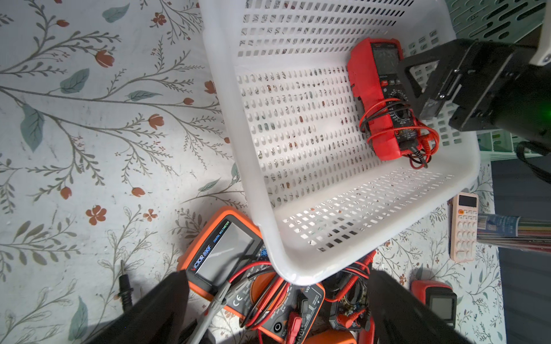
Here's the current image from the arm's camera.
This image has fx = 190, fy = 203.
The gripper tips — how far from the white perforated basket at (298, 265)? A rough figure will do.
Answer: ~7 cm
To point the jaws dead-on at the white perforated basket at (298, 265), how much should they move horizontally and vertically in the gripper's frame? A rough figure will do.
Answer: 2 cm right; 5 cm down
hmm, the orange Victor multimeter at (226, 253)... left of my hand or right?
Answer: left
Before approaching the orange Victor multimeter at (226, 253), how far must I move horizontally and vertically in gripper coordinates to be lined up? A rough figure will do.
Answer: 5 cm left; 7 cm down
